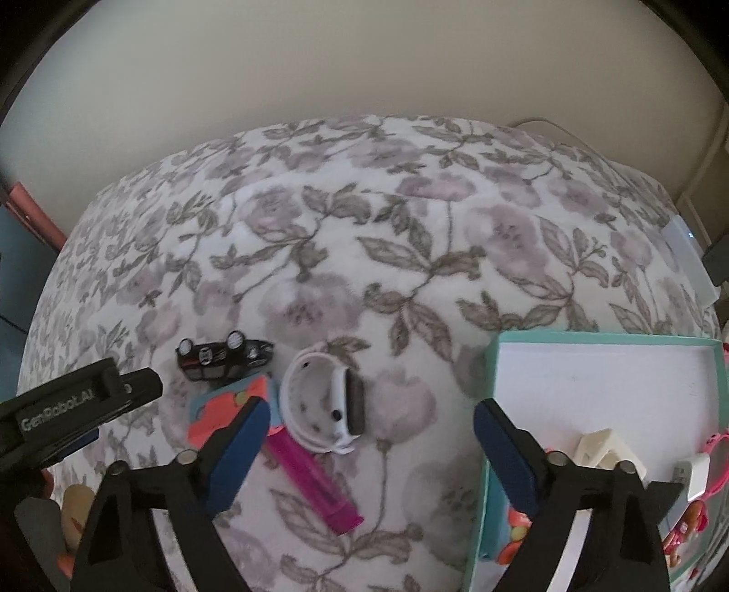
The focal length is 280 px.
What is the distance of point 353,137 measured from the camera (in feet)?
0.917

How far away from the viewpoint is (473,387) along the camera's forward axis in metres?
0.162

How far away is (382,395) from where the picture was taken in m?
0.167

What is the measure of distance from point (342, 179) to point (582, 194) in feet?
0.844

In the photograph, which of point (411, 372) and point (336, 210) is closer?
point (411, 372)

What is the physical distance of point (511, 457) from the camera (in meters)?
0.069

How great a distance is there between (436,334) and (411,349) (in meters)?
0.019

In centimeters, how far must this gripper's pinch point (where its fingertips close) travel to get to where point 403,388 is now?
4.3

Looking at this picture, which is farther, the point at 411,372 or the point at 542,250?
the point at 542,250

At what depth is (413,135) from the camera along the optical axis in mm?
269

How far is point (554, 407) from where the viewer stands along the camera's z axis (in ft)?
0.478

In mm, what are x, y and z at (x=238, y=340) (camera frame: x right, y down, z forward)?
(-79, 12, 157)

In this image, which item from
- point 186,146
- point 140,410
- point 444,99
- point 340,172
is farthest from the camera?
point 186,146

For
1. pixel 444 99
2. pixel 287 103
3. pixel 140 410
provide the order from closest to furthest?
1. pixel 140 410
2. pixel 444 99
3. pixel 287 103

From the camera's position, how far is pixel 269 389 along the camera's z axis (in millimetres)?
154

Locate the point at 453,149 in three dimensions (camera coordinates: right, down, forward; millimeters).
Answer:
(91, -185, 253)

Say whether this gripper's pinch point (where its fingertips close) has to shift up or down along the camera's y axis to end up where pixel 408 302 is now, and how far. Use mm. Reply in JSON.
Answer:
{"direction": "up", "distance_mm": 49}

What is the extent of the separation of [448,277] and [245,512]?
218mm

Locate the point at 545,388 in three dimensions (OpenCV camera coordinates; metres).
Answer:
(0.113, 0.044, 0.151)

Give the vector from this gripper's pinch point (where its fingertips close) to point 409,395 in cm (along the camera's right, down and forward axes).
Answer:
(2.4, 0.9, 3.6)

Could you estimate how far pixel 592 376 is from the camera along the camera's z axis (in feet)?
0.483

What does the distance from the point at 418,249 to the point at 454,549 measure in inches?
8.23

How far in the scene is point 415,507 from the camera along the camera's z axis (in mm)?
137

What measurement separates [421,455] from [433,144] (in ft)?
0.977

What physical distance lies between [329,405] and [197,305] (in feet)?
0.487

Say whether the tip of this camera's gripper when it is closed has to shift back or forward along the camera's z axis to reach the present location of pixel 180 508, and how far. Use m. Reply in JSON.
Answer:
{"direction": "back", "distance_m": 0.084}

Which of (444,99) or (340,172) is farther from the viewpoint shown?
(444,99)
